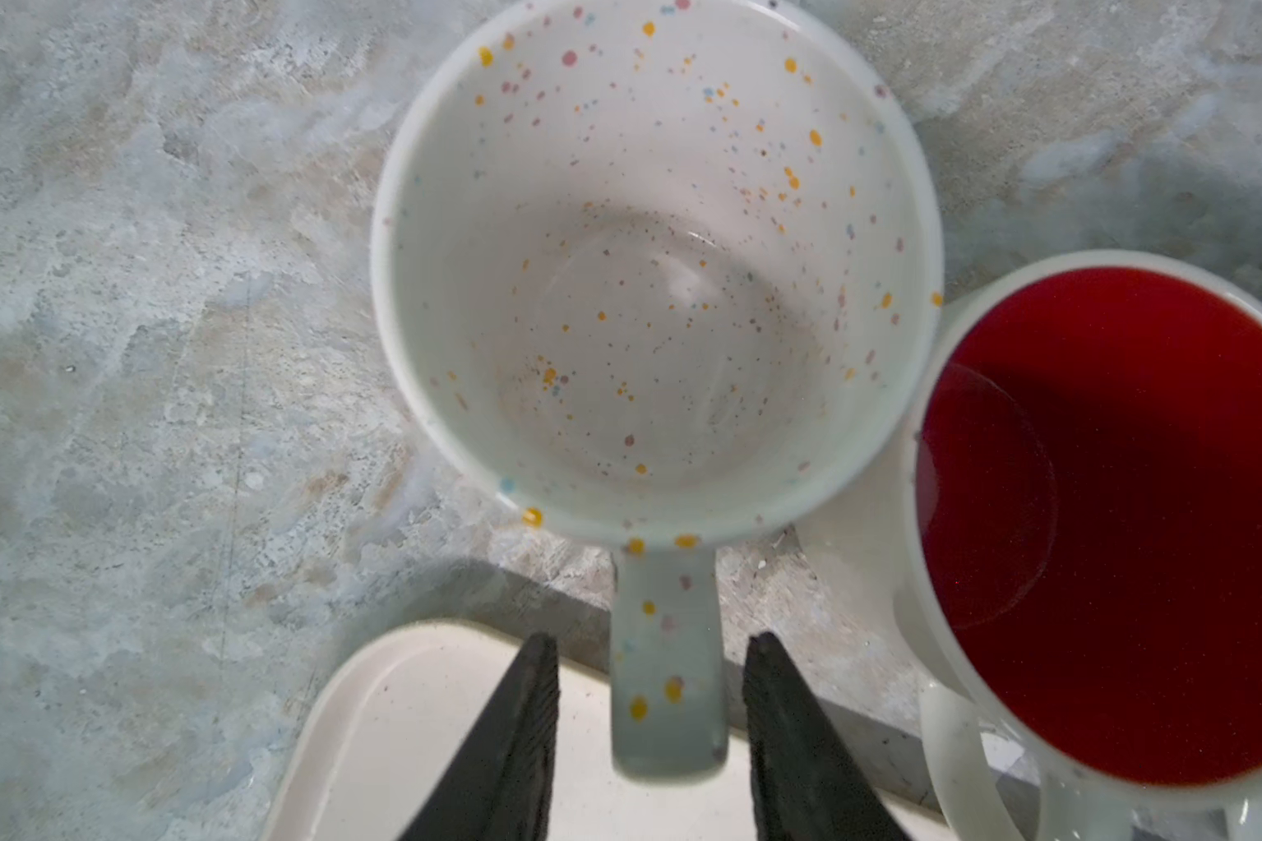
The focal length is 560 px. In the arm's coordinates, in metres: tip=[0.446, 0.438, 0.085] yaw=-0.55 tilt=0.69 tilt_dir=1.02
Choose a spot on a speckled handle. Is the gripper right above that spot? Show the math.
Speckled handle: pixel (667, 654)
Where the gripper would land: (642, 664)
Offset right in the image ≈ 0.004 m
Offset up in the image ≈ 0.005 m
Image right, in the arm's axes = (cos(yaw), sin(yaw)) = (cos(-0.55), sin(-0.55)) = (0.853, -0.523)
Image up, in the arm's axes = (-sin(yaw), cos(yaw)) = (0.523, 0.853)
Move = offset right · image right + offset up · image up = 0.004 · (0.853, -0.523) + 0.005 · (0.523, 0.853) = (0.006, 0.002) m
Goal = tip + move = (0.446, 0.438) + (0.006, 0.002) = (0.452, 0.440) m
Distance to move = √(0.006² + 0.002²) = 0.006 m
Lined up (within 0.02 m)? 0.006 < 0.02, so yes
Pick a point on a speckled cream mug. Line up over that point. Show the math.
Speckled cream mug: pixel (656, 247)
Where the gripper would land: (642, 664)
Offset right in the image ≈ 0.005 m
Offset up in the image ≈ 0.096 m
Image right, in the arm's axes = (cos(yaw), sin(yaw)) = (cos(-0.55), sin(-0.55)) = (0.853, -0.523)
Image up, in the arm's axes = (-sin(yaw), cos(yaw)) = (0.523, 0.853)
Move = offset right · image right + offset up · image up = 0.005 · (0.853, -0.523) + 0.096 · (0.523, 0.853) = (0.054, 0.079) m
Goal = tip + move = (0.446, 0.438) + (0.054, 0.079) = (0.500, 0.517) m
Distance to move = √(0.054² + 0.079²) = 0.096 m
Lined up before moving (within 0.02 m)? 0.096 ≥ 0.02, so no
